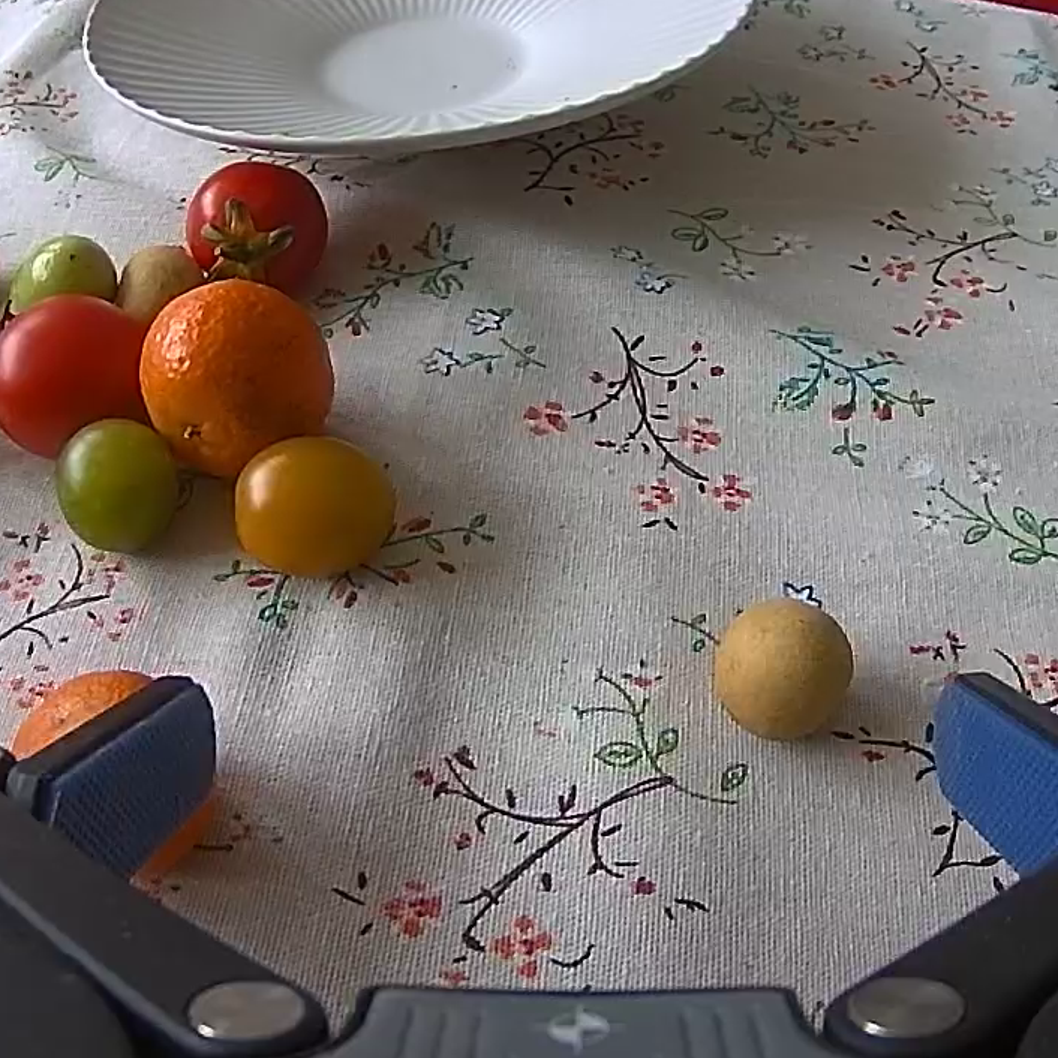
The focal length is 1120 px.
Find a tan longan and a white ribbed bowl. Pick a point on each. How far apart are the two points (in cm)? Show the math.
Tan longan: pixel (783, 667), depth ≈ 19.2 cm
White ribbed bowl: pixel (420, 30), depth ≈ 36.7 cm
Offset in the image plane ≈ 20.0 cm
Depth offset = 36.7 - 19.2 = 17.5 cm
Straight-line distance = √(offset in the image plane² + depth offset²) = √(20.0² + 17.5²) = 26.6 cm
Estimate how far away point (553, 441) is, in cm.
25.0
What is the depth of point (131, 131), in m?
0.336
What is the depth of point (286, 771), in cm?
19.1
